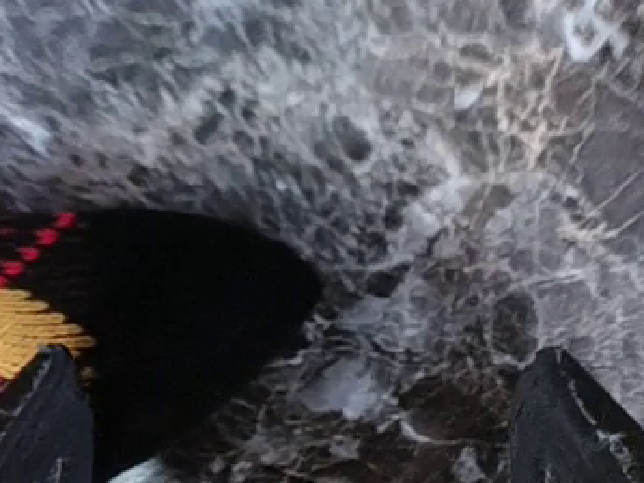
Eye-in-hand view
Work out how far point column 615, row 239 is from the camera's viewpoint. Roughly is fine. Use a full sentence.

The camera is separated from point column 615, row 239 by 0.10 metres.

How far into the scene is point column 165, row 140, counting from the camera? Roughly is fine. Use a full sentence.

The camera depth at point column 165, row 140 is 0.10 metres.

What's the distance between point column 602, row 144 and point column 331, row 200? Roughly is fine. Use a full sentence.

The vector from point column 602, row 144 to point column 331, row 200 has a length of 0.04 metres.

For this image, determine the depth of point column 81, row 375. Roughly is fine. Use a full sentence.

Point column 81, row 375 sits 0.09 metres from the camera.

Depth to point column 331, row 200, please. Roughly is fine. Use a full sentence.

The camera depth at point column 331, row 200 is 0.10 metres.

